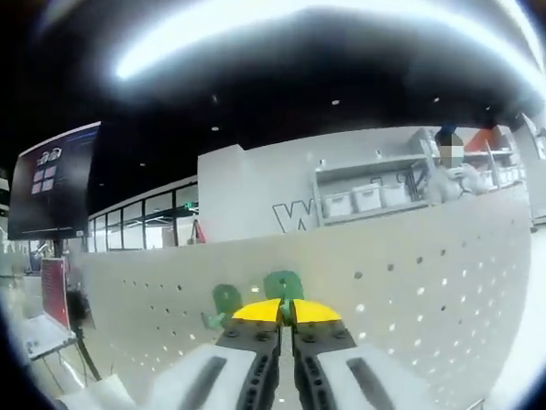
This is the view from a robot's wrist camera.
(1) Find the difference in distance from the camera, the spot at (413, 191) versus the green hook @ (285, 284). [m] Round it. Format: JSON
Solution: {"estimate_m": 2.2}
(2) Which has the larger distance to the camera, the spot at (267, 125) or the spot at (311, 68)? Format: JSON
Solution: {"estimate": "spot at (267, 125)"}
(3) The spot at (225, 90) or the spot at (125, 199), farther from camera? Format: JSON
Solution: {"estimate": "spot at (125, 199)"}
(4) Could you work out the distance between the spot at (225, 90) and the green hook @ (285, 284)? [m] Round it. Format: JSON
Solution: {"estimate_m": 2.3}
(5) Depth of the spot at (295, 205) from the viewer? [m] Round it. Format: JSON
Solution: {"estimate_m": 2.7}
(6) distance the spot at (413, 191) and the spot at (125, 199)
[m] Round it. Format: JSON
Solution: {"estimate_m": 6.2}
